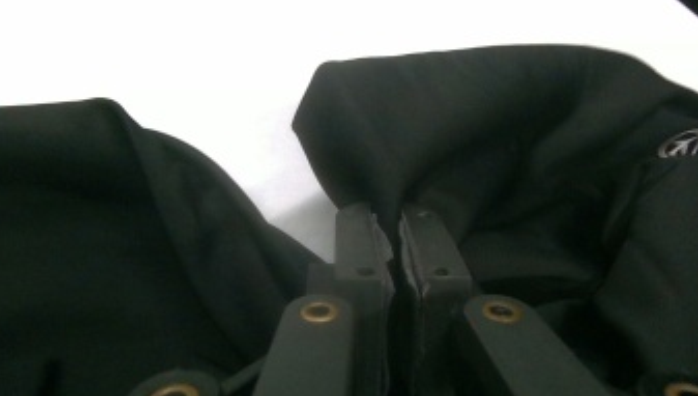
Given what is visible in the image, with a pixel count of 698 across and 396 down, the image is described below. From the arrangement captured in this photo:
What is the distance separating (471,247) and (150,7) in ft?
0.547

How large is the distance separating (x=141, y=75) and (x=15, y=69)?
40 millimetres

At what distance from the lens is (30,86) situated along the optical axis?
14.9 cm

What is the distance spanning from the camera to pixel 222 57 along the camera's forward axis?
7.41 inches

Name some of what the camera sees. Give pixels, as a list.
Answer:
- small pale logo (680, 144)
- black garment (481, 142)

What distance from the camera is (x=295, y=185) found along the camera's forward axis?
0.549 feet

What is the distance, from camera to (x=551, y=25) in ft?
1.018

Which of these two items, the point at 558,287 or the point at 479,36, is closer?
the point at 558,287

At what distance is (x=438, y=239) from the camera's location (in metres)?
0.094

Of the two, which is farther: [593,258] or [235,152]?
[593,258]

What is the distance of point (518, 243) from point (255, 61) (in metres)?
0.137

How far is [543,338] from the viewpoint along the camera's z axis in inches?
2.61

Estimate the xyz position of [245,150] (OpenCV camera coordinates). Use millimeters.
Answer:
(-39, -18, 168)

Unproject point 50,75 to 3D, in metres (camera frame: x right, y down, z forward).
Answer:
(-0.104, -0.043, 0.155)

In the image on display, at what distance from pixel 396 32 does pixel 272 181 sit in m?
0.124

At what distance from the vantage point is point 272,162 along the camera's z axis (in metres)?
0.169

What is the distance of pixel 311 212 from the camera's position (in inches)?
6.45

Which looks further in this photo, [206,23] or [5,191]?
[206,23]
